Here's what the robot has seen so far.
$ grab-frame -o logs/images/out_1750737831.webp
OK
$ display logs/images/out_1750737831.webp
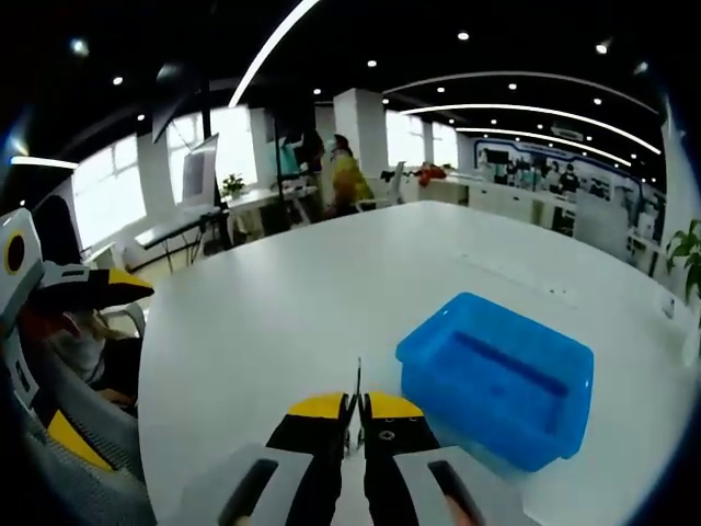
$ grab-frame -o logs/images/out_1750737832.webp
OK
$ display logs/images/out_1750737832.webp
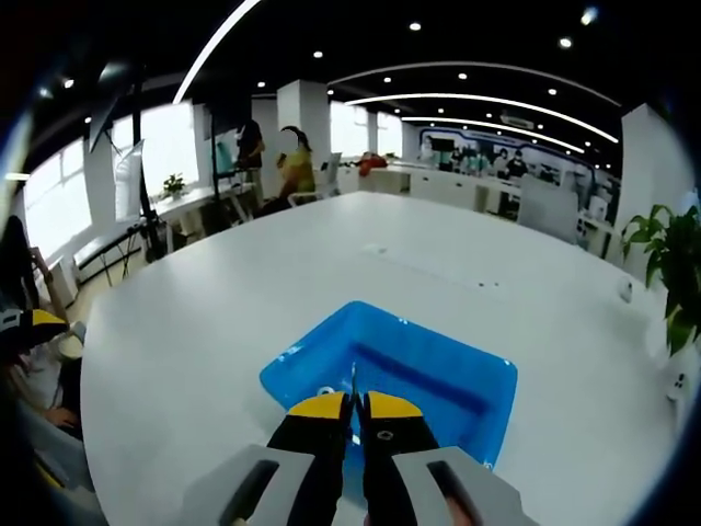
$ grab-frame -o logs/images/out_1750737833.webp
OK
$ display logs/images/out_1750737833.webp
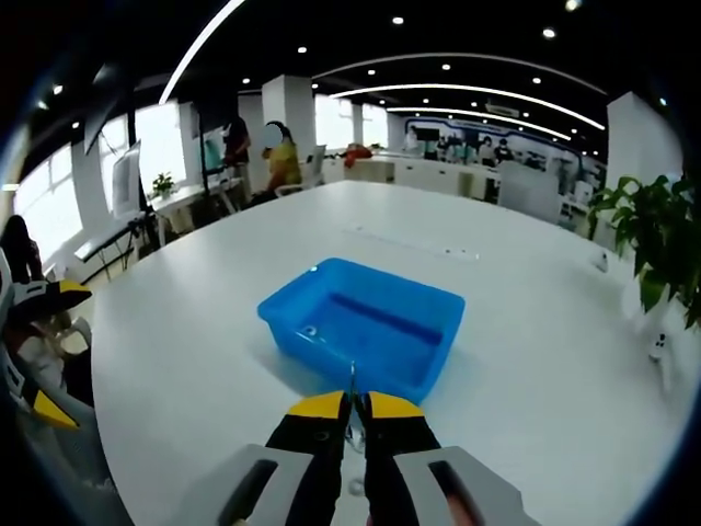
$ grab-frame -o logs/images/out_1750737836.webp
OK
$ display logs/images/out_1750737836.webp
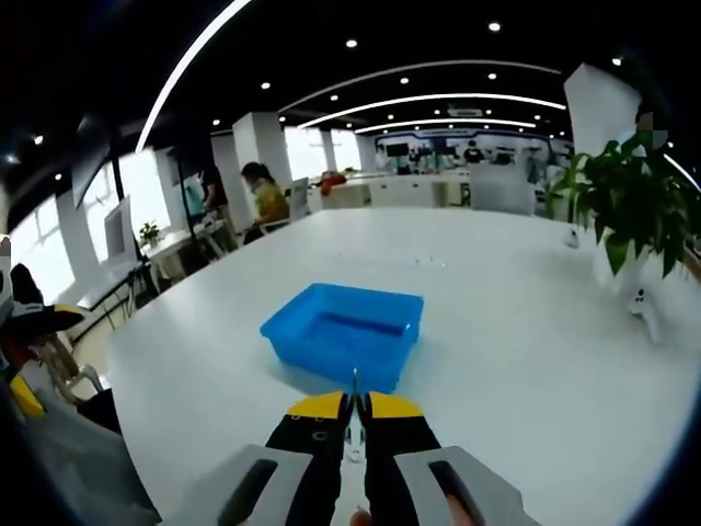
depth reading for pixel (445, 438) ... 0.16 meters.
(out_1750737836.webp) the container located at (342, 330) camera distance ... 0.31 meters.
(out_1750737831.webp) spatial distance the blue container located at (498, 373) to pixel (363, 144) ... 4.17 meters.
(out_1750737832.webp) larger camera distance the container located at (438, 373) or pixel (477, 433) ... The container located at (438, 373).
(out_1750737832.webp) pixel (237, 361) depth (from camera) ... 0.22 meters.
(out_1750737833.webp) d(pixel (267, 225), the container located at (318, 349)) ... 0.48 meters.
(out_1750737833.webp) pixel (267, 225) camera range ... 0.57 meters.
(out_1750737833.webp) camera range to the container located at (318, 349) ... 0.18 meters.
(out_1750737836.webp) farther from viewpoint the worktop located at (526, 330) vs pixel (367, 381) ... The worktop located at (526, 330).
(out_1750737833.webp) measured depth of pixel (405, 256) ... 0.39 meters.
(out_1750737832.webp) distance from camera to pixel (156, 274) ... 0.40 meters.
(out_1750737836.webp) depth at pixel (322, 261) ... 0.56 meters.
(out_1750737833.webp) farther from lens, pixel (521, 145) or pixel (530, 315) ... Pixel (521, 145).
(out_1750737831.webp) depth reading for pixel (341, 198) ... 1.77 meters.
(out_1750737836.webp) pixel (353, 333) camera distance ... 0.30 meters.
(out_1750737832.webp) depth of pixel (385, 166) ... 2.89 meters.
